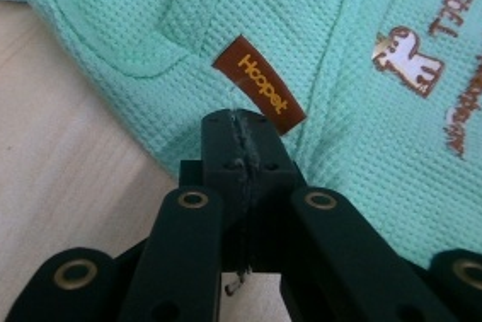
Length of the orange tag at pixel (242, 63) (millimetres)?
I'd guess 30mm.
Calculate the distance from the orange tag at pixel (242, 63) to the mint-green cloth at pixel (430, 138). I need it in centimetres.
I get 6.6cm.
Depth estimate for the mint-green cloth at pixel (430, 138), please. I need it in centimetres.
11.8cm, roughly.
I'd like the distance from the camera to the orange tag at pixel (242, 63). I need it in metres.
Estimated at 0.108m.
